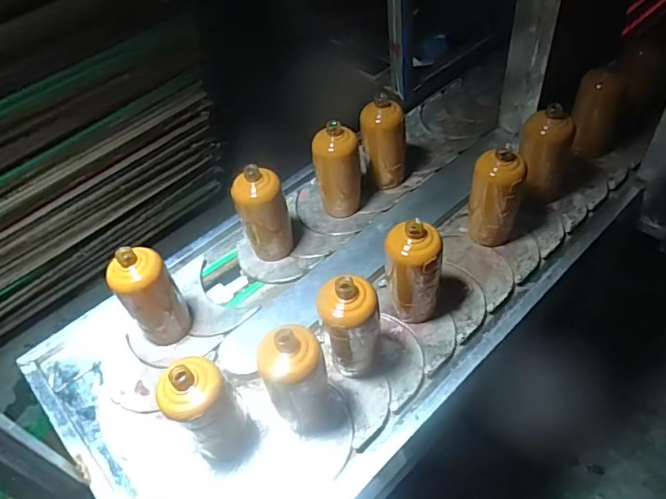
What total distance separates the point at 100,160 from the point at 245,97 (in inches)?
19.76

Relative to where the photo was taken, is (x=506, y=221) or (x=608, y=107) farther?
(x=608, y=107)

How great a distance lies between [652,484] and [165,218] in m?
1.606

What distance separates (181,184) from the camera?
1.800m

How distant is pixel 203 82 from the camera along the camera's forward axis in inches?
67.76

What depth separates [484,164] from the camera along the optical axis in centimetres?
82.2

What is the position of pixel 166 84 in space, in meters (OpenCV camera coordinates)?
(-0.532, -0.530, 1.672)

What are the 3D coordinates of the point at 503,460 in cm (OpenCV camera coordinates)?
(45.3, 56.3, 139.1)

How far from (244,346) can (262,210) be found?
0.223 meters

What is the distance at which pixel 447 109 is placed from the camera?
1184mm

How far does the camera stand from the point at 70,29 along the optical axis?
143.5cm

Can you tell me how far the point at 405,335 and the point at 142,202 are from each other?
1.241 meters

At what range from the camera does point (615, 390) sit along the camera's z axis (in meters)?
1.379

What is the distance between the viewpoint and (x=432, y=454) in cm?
139.6

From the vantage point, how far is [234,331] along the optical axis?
2.772ft

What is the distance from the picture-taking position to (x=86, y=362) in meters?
0.851

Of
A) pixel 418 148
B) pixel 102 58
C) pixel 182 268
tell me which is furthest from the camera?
pixel 102 58

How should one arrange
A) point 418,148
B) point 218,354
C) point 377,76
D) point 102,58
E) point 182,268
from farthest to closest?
point 102,58 → point 377,76 → point 418,148 → point 182,268 → point 218,354

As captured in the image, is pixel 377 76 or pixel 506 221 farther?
pixel 377 76

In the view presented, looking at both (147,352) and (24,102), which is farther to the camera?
(24,102)

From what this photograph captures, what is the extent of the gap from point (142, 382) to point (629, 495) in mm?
1146

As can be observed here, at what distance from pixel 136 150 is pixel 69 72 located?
0.985 feet

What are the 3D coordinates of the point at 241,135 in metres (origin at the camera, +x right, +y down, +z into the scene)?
(-0.316, -0.392, 1.795)
